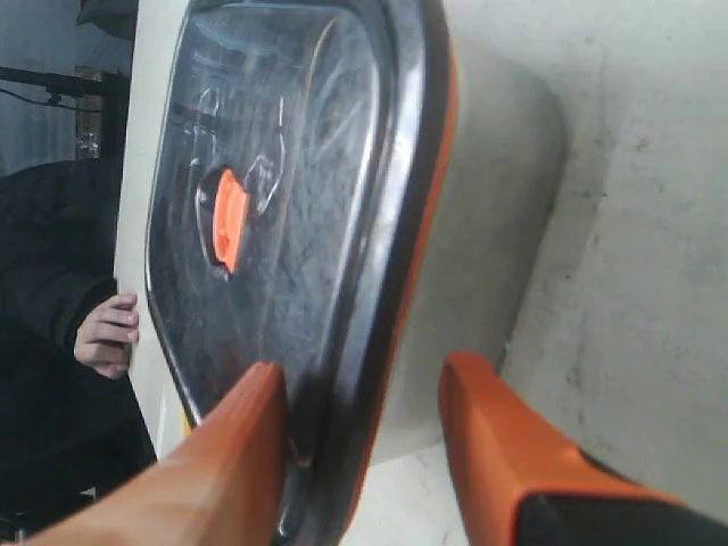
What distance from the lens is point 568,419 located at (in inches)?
6.31

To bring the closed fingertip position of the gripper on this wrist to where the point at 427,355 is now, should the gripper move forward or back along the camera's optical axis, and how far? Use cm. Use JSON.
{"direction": "forward", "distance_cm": 3.3}

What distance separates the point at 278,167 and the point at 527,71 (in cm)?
8.4

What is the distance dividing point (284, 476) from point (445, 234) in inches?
2.68

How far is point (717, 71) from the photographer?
13.5 cm

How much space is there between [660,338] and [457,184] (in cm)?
6.3

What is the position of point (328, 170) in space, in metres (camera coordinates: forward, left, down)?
(0.132, 0.008, -0.019)

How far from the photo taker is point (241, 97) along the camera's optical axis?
0.622 ft

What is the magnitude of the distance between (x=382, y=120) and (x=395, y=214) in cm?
2.1

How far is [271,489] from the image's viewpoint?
10.4 cm

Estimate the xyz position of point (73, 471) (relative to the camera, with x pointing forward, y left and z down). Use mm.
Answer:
(1025, 524, 403)

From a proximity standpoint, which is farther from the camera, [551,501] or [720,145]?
[720,145]

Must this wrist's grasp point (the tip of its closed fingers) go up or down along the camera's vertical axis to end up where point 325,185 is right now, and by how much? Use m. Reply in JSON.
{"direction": "up", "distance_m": 0.047}

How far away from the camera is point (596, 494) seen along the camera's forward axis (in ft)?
0.23

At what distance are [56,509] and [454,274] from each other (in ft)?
3.80

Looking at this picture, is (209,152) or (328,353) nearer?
(328,353)

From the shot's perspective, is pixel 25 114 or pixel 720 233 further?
pixel 25 114

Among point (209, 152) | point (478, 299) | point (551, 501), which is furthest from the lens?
point (209, 152)

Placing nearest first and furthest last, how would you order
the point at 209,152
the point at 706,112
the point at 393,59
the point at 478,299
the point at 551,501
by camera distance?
the point at 551,501 < the point at 393,59 < the point at 706,112 < the point at 478,299 < the point at 209,152

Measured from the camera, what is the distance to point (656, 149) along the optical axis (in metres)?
0.15

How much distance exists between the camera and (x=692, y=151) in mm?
138

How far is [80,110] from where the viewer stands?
161.9 cm

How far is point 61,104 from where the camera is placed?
5.250ft

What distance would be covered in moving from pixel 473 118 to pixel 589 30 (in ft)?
0.19

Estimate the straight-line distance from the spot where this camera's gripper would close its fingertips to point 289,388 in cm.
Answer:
2.2

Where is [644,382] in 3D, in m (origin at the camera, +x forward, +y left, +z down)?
(0.143, -0.071, 0.034)

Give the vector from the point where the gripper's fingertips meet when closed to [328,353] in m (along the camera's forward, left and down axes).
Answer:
(0.001, 0.007, -0.009)
